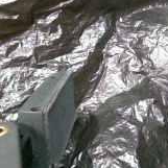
Judge whether the surface at [80, 93] lies more than 20 cm away from the camera.
No

Judge whether the surface at [145, 4] lies more than 27 cm away from the camera.
No

Judge whether the surface at [58, 148] lies more than 20 cm away from the camera.
No

Judge whether the surface at [58, 35] lies more than 36 cm away from the camera.
No

Judge whether the surface at [28, 101] lies more than 4 cm away from the camera.
Yes

Judge whether the surface at [152, 107] lies more than 30 cm away from the camera.
No

How far is the surface at [30, 38] from me, looking through this camera?
About 15.3 cm

Could you tell me how far apart the surface at [28, 101] and the surface at [30, 38] really are?
About 8.1 cm

